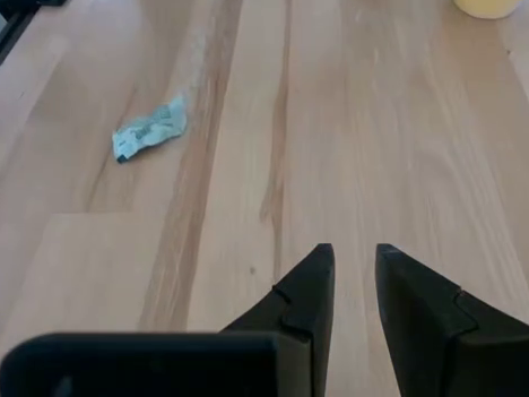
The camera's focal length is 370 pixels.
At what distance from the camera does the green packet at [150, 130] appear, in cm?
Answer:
~24.5 centimeters
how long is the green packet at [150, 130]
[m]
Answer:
~0.053 meters
